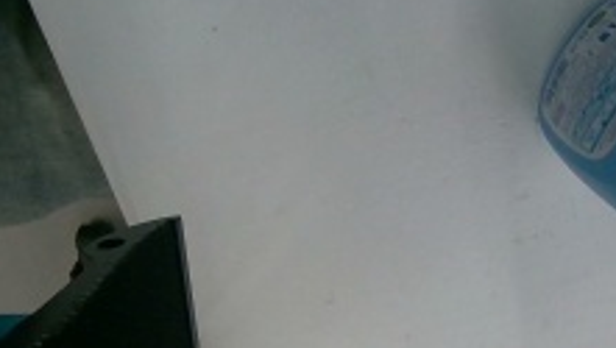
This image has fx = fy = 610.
**Question:** Say the depth of the surface at (525,43). Measure in inches. Number only.
**Answer:** 11.8

**Question:** How much farther from the camera is the surface at (436,260) than the surface at (553,1)? Measure in inches. Number only.
**Answer:** 2.2

**Question:** Ranking the surface at (151,240) and the surface at (391,90) by distance from the camera, which comes out farther?
**Answer:** surface at (391,90)

**Question:** Say whether the surface at (110,73) is located less than 6.6 in from the camera that shot this.
**Answer:** No.

**Question:** How far into the scene is the surface at (20,235), counting from the camera? Measure in inches. Number only.
**Answer:** 47.3

**Question:** How distant is the surface at (525,43) from the surface at (391,90)? Measure in inches. Number only.
**Answer:** 2.9

**Question:** Roughly how far is the surface at (151,240) from the surface at (20,235) in the actual scene? Measure in inches. Number only.
**Answer:** 47.9

**Question:** If you measured straight from the surface at (436,260) to the surface at (110,73) with a ruler, what would you get? Measure in inches. Number only.
**Answer:** 8.0

